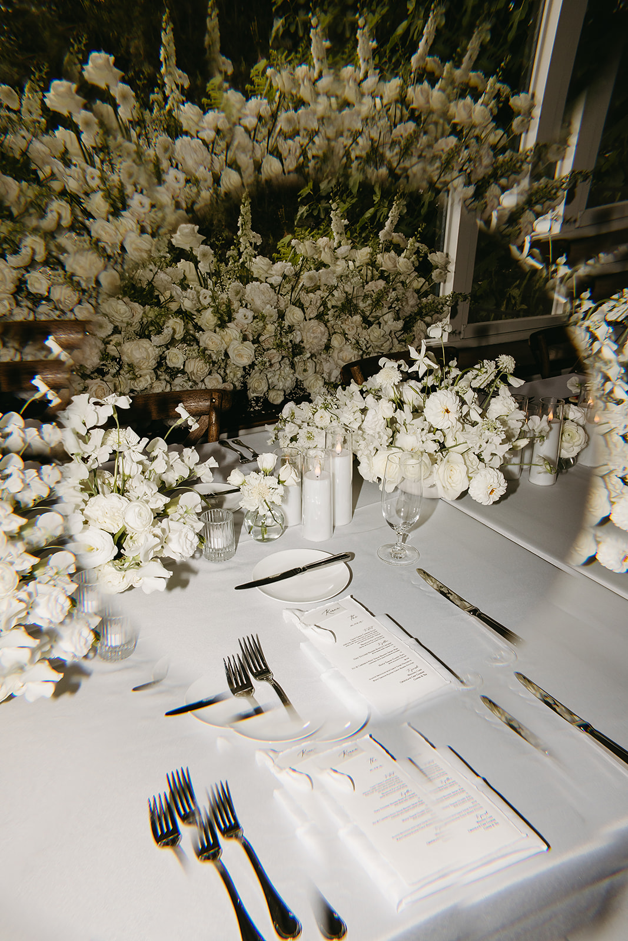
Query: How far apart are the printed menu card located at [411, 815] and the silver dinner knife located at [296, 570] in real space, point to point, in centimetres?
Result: 40.4 centimetres
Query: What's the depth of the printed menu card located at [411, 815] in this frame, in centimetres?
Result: 65.0 centimetres
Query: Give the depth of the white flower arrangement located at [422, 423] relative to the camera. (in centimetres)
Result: 113.0 centimetres
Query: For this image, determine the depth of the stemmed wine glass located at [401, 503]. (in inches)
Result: 39.4 inches
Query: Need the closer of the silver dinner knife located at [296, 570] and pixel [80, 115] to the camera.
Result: the silver dinner knife located at [296, 570]
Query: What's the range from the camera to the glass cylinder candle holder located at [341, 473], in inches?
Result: 43.7 inches
